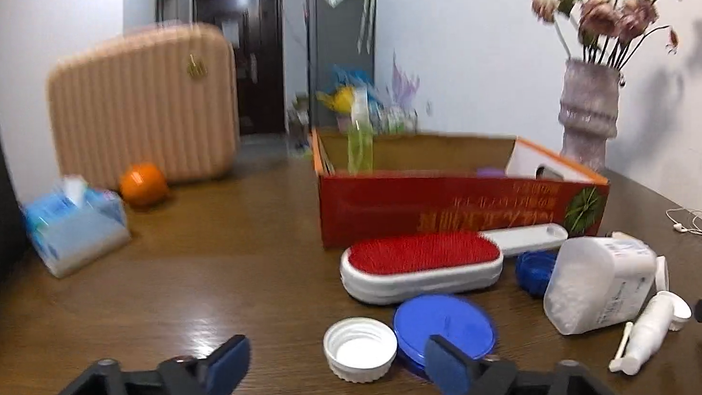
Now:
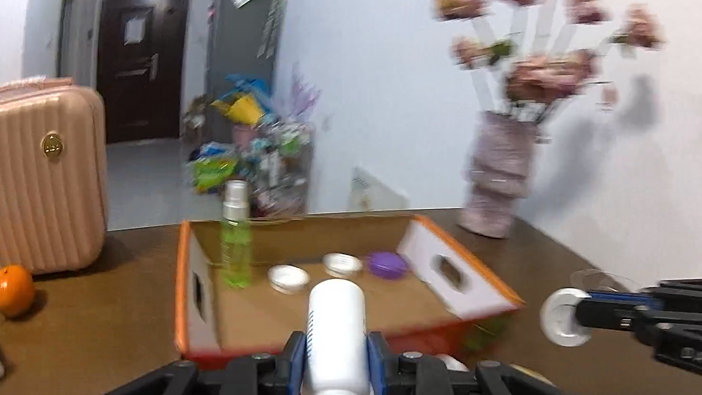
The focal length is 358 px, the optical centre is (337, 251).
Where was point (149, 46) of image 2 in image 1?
[247, 48]
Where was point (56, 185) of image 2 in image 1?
[196, 100]
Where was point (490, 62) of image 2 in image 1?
[562, 10]
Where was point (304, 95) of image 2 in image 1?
[405, 83]
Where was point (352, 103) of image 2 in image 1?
[452, 84]
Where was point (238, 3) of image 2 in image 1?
[332, 2]
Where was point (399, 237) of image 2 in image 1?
[507, 160]
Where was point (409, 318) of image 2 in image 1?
hidden
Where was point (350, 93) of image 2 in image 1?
[449, 76]
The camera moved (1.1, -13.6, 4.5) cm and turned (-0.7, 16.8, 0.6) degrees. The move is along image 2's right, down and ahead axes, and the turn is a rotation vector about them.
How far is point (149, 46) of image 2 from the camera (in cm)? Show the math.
In image 1: (247, 48)
Lens distortion: too large to triangulate
Estimated depth ≈ 343.2 cm
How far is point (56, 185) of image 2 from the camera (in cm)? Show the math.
In image 1: (196, 100)
Lens distortion: too large to triangulate
Estimated depth ≈ 31.8 cm
